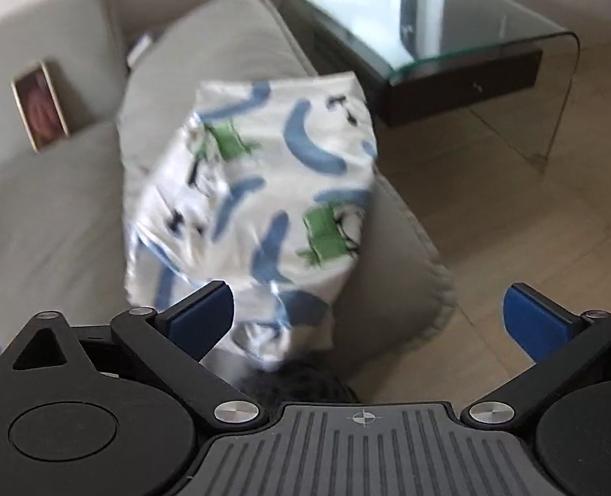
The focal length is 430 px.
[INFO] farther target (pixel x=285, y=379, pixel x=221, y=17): pixel x=221, y=17
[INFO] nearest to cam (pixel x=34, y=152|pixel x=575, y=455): pixel x=575, y=455
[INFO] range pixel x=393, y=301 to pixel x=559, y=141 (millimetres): 997
